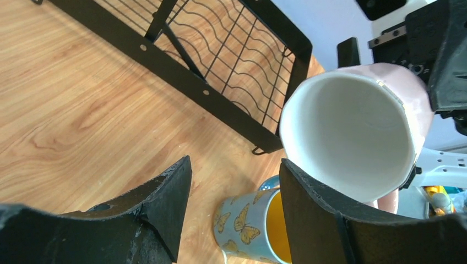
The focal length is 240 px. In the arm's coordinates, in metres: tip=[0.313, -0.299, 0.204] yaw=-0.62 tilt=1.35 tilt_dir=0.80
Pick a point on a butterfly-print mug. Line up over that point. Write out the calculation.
Butterfly-print mug: at (250, 233)
Going straight down, the gripper lands at: (153, 199)
Gap right in the picture: about 0.089 m
Gap up in the picture: about -0.040 m
Picture right, in the arm's axes = (cos(yaw), sin(yaw)) = (cos(-0.62), sin(-0.62)) = (0.814, -0.581)
Picture up, in the arm's axes = (-sin(yaw), cos(yaw)) = (0.581, 0.814)
Move = gap right * picture right + gap up * picture up = 0.089 * (0.814, -0.581) + (-0.040) * (0.581, 0.814) = (0.049, -0.084) m
New position = tip + move = (0.313, -0.299) + (0.049, -0.084) = (0.362, -0.383) m
Length of the move = sqrt(0.049^2 + (-0.084)^2) = 0.097 m
Lined up already (within 0.02 m)? 0.097 >= 0.02, so no
